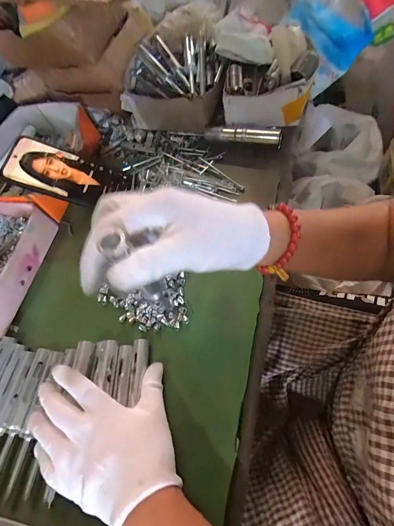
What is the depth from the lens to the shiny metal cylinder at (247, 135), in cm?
45.9
